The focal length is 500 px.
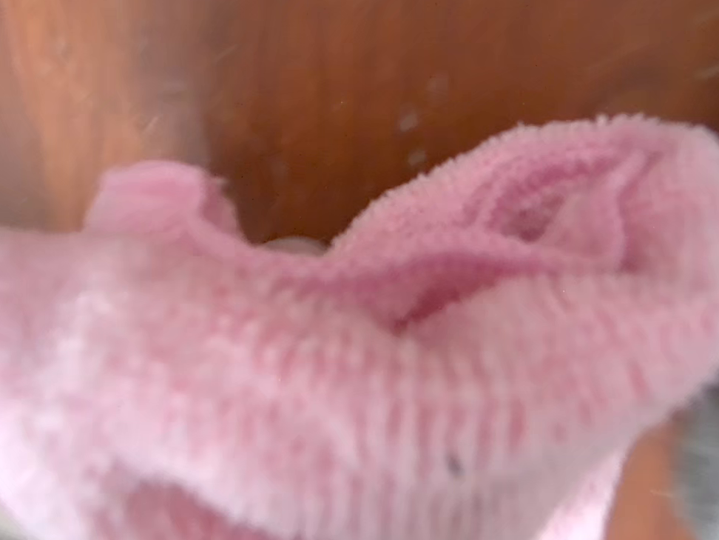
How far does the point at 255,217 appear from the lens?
0.409 feet

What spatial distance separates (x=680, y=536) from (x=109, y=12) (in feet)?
0.630

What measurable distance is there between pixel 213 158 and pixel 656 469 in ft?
0.445

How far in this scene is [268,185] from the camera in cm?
11.9

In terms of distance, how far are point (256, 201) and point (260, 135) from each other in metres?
0.016

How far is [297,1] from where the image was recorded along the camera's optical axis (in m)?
0.095

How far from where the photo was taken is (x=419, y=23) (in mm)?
91

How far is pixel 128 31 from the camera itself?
108 mm

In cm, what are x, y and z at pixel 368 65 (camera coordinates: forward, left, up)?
(9.8, -0.2, 3.9)

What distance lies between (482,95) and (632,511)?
0.118 meters

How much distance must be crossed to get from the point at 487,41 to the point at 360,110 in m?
0.029

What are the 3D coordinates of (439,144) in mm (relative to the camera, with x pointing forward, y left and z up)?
(102, -17, 25)

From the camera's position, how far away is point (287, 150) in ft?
0.370

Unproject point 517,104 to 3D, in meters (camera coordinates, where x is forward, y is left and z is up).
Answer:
(0.094, -0.031, 0.030)

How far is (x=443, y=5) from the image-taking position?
8.8 centimetres

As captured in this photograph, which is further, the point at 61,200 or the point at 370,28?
the point at 61,200

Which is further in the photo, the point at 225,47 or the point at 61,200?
the point at 61,200

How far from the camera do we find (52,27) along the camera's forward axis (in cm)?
11.3

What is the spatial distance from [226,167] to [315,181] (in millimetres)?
22

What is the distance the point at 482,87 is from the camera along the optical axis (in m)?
0.094
